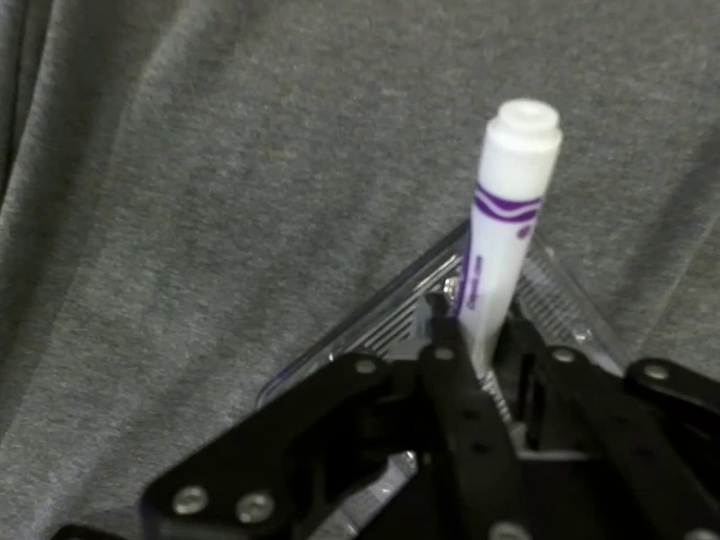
The range from the camera to the spot at <297, 424> is 10.0 cm.
From the viewpoint of this photo, the spot at <128, 181> is 24.2 cm away.
The camera's distance to the spot at <117, 329> comes out to 24.8 cm.
The straight-line distance between the spot at <490, 55> and the spot at <247, 392> is 18.1 cm.
